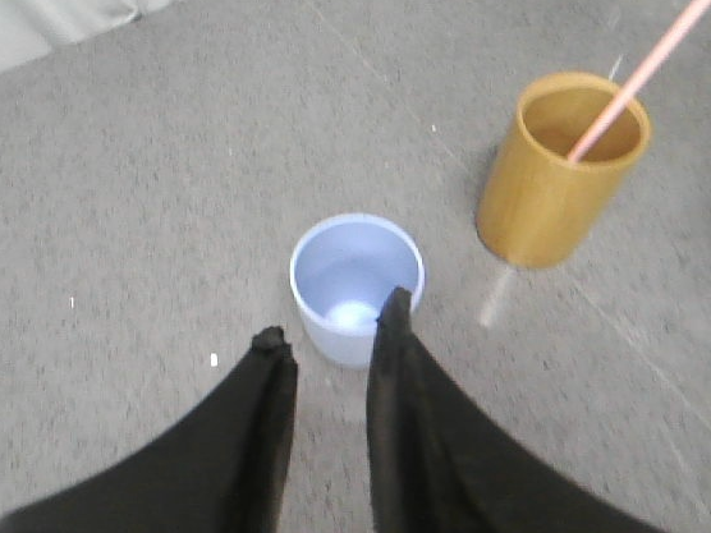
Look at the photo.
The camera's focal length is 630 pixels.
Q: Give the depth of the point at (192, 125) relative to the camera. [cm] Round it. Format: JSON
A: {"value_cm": 55}
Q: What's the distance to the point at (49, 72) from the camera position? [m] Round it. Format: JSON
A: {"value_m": 0.58}
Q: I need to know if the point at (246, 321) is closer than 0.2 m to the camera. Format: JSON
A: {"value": false}
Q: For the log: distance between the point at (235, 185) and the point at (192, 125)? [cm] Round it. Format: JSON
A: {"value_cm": 8}
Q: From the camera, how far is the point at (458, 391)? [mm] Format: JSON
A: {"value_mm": 96}
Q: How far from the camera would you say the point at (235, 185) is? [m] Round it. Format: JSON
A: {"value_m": 0.52}
